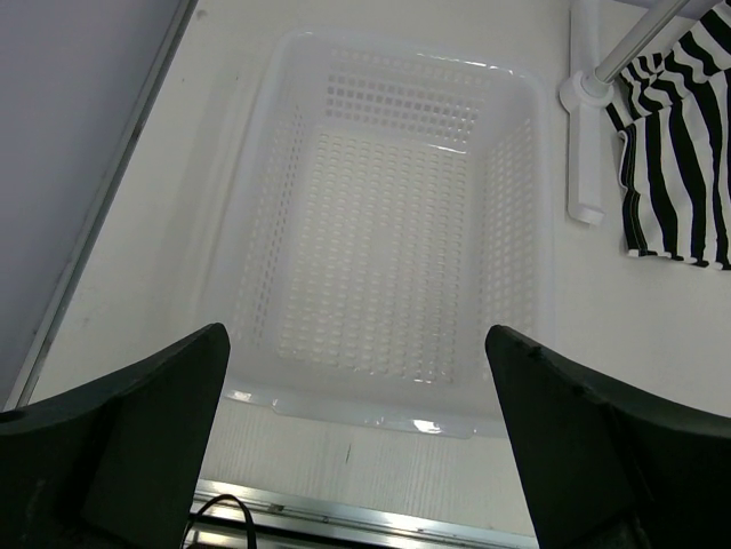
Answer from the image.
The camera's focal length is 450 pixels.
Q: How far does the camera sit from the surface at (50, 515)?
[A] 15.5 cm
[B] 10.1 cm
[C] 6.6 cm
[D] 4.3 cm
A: [C] 6.6 cm
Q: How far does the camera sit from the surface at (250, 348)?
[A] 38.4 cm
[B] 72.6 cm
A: [A] 38.4 cm
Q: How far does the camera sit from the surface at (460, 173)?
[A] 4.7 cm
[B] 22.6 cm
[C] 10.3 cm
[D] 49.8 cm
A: [D] 49.8 cm
